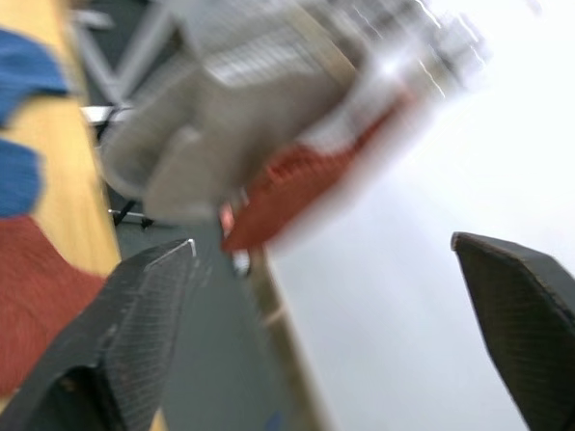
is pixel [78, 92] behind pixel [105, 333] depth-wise yes
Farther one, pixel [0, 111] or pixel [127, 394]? pixel [0, 111]
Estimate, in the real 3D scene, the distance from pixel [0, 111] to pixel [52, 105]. 5.0 cm
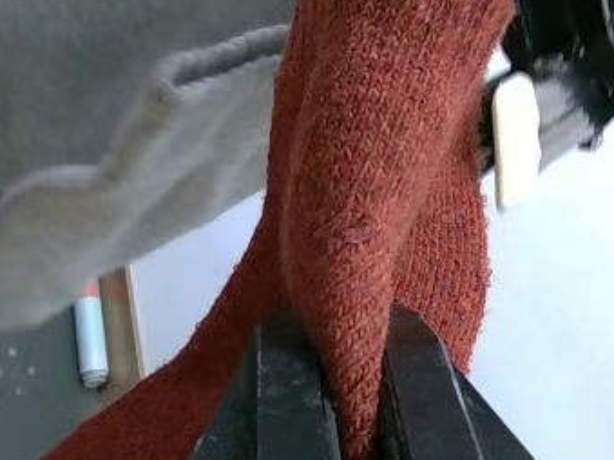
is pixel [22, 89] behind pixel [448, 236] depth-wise yes
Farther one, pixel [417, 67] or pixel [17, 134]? pixel [17, 134]
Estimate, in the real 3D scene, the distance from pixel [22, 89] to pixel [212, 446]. 21.7 cm
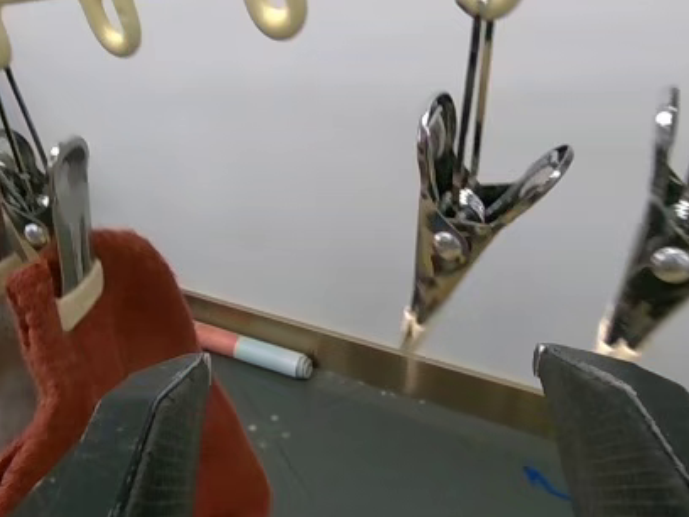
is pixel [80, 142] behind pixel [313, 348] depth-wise no
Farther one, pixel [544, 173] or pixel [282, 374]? pixel [282, 374]
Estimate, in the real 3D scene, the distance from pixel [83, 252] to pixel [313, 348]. 104.8 cm
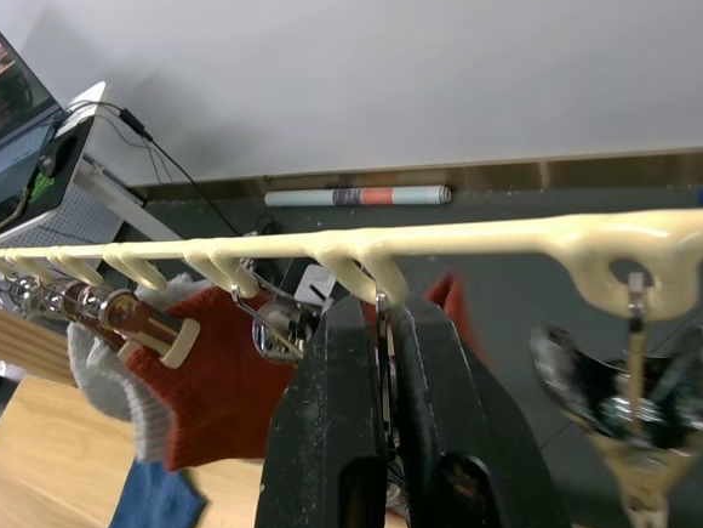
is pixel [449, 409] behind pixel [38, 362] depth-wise no
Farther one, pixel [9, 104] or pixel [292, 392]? pixel [9, 104]
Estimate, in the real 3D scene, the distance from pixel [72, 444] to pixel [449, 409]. 56.2 cm
